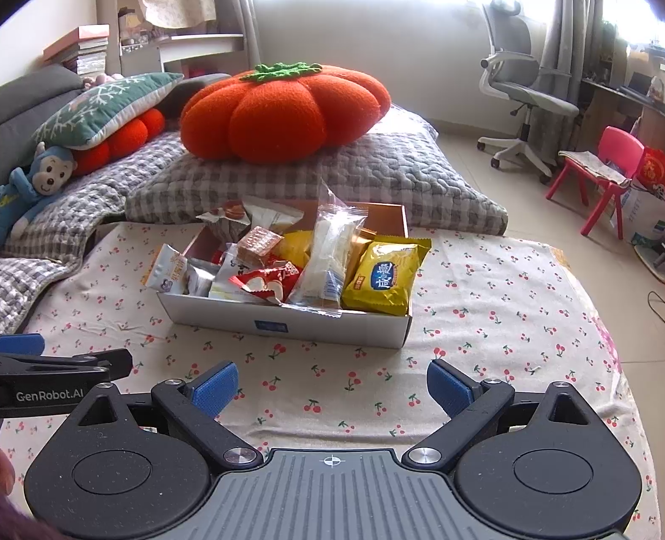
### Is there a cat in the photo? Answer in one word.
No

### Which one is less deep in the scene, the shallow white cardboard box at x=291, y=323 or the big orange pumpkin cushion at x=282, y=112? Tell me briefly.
Closer: the shallow white cardboard box

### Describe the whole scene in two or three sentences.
A shallow box full of wrapped packets sits on a bed in a bright room, with the dark parts of a gripper in the foreground. Behind the box are cushions, including a large orange one shaped like a pumpkin, and a blue soft toy lies to the left. An office chair and a small red chair stand on the tiled floor in the background.

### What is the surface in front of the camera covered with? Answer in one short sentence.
It is covered with a pale cloth printed with small red cherries.

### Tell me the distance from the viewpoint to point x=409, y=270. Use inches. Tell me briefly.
About 11 in.

